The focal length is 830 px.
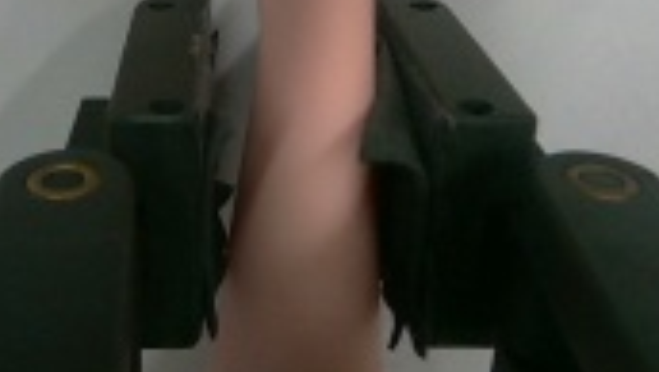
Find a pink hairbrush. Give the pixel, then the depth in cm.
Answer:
(296,105), 9.0 cm

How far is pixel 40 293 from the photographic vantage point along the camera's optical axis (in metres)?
0.061

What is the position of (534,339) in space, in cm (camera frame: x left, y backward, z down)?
(-1.8, -7.8, 1.3)

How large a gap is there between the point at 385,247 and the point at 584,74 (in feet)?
0.148

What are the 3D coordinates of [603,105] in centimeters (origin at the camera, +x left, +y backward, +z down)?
(-3.7, -11.9, -1.1)

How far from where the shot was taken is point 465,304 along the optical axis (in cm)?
8.5

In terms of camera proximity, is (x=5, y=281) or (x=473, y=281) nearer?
(x=5, y=281)

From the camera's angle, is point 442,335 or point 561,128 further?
point 561,128

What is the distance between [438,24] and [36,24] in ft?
0.173

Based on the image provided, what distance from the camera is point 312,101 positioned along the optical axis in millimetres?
90

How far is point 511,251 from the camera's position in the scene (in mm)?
82

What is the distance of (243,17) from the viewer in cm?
10.4

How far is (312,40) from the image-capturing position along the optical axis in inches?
3.56

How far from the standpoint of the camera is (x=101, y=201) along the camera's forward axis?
71 millimetres

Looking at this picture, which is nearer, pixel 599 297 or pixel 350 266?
pixel 599 297

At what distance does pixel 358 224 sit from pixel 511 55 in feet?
0.132

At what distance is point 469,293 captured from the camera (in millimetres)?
84

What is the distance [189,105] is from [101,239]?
0.64 inches
